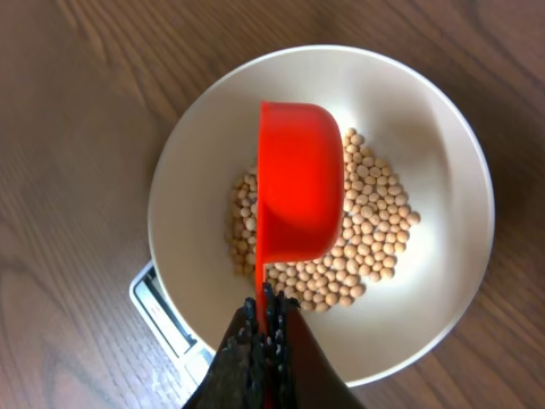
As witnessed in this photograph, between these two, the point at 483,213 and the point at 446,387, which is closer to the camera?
the point at 483,213

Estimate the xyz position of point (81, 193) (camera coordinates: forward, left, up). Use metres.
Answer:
(0.340, 0.181, 0.010)

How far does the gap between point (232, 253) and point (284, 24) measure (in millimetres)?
201

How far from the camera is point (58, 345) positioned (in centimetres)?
32.2

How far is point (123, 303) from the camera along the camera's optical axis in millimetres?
311

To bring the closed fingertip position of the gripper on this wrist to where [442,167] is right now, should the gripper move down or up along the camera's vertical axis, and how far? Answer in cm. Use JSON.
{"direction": "up", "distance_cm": 5.3}

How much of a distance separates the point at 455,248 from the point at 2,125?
1.449ft

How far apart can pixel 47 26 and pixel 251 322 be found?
442mm

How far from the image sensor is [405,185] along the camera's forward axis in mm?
224

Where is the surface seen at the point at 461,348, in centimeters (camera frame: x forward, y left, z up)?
(24.2, -12.2, -9.3)

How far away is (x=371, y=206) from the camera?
228 millimetres

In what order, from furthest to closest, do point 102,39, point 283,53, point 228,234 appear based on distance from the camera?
point 102,39, point 228,234, point 283,53

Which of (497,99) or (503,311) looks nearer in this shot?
(503,311)

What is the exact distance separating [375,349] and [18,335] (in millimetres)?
333

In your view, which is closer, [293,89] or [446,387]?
[293,89]

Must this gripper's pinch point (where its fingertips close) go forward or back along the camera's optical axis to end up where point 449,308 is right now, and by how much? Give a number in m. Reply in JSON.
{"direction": "forward", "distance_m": 0.067}

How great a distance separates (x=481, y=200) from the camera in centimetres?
15.9

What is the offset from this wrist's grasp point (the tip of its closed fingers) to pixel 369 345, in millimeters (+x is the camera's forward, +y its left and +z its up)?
(86, -51, -34)

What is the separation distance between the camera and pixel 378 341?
18.1 centimetres

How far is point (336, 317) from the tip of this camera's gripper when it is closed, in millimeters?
135

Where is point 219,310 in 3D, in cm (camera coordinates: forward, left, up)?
(20.6, 3.0, -5.9)

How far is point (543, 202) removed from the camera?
0.798 feet

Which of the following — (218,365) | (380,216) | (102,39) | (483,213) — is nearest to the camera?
(218,365)

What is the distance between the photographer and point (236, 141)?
0.767 ft

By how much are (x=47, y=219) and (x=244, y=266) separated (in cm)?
22.7

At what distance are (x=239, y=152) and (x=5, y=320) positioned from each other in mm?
295

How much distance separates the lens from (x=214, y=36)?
0.329 m
